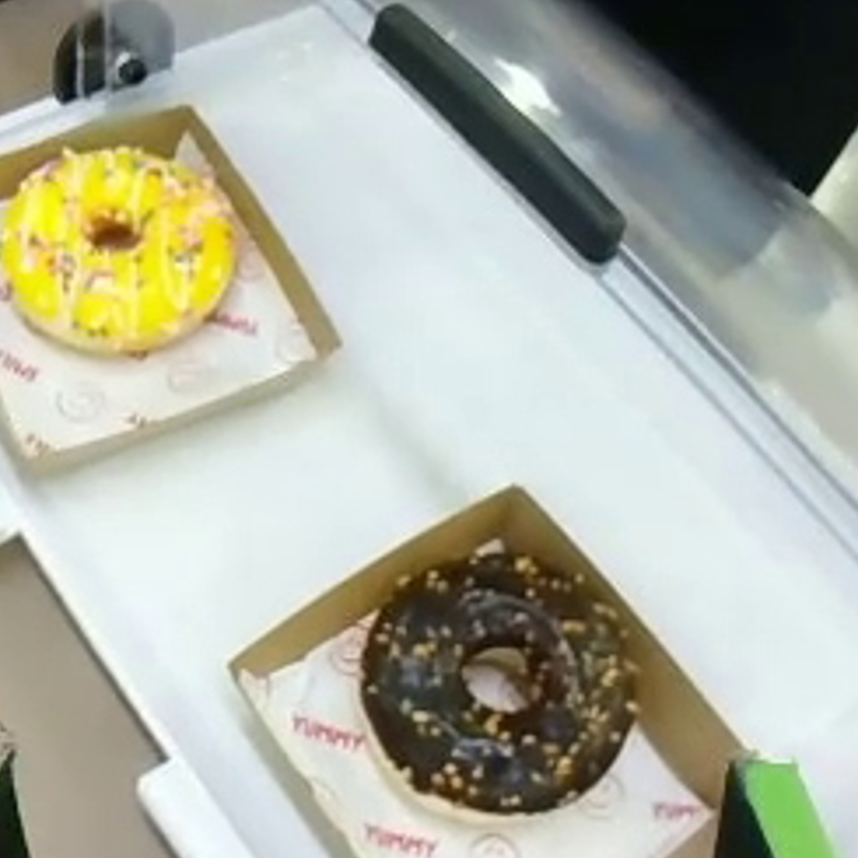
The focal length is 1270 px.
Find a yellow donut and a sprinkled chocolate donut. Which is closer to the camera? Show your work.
Yellow donut: pixel (113, 236), depth ≈ 50.9 cm
Sprinkled chocolate donut: pixel (478, 761), depth ≈ 39.4 cm
Comparison: 39.4 < 50.9
Closer: sprinkled chocolate donut
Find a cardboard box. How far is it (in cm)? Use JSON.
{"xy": [688, 737], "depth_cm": 42.1}
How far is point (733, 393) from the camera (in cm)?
29.3
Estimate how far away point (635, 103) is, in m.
0.35
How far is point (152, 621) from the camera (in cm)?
43.5
